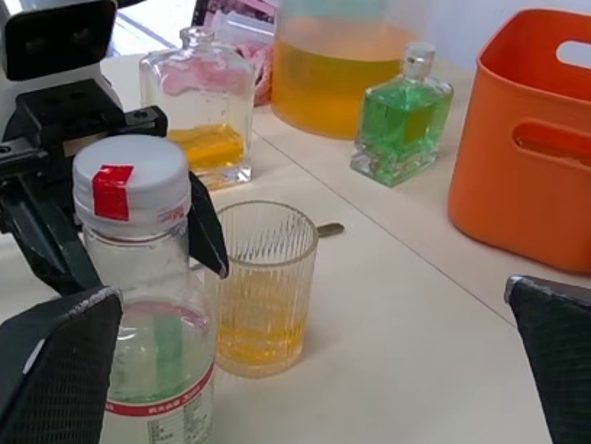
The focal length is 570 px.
Operator: need distance the point at (499, 128) to the little yellow-orange liquid seen at (260, 335)
(in m)
Robot: Roughly 0.25m
Operator: Which is farther from the spot the photo was taken from, the square bottle seen at (196, 105) or the point at (197, 240)?
Robot: The square bottle seen at (196, 105)
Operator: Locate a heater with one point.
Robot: Not in view
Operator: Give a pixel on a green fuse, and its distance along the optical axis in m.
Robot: Not in the image
